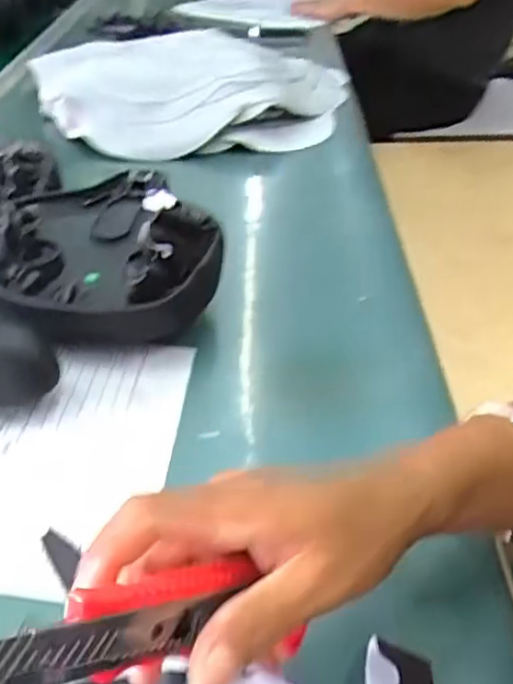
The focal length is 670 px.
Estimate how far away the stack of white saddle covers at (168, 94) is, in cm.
89.6
